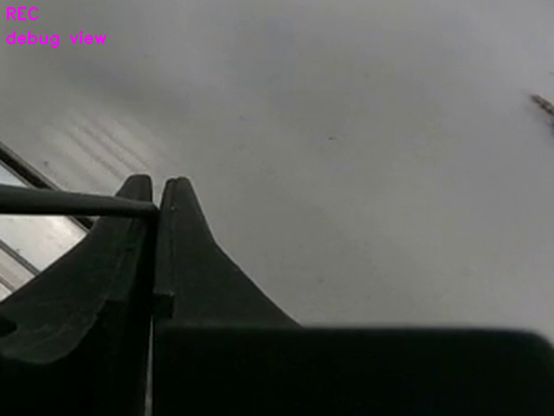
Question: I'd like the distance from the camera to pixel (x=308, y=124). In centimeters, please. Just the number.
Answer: 24.0

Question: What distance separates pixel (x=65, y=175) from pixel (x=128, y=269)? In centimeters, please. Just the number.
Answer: 13.2

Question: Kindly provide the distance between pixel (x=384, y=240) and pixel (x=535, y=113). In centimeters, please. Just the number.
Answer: 7.4

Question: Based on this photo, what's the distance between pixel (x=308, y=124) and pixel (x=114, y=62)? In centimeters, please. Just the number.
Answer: 6.7

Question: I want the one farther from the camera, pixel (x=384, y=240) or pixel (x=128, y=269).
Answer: pixel (x=384, y=240)

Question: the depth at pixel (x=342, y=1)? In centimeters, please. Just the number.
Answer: 24.8

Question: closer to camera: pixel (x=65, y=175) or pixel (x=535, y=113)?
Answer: pixel (x=65, y=175)

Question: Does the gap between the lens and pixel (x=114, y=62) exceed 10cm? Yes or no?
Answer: yes

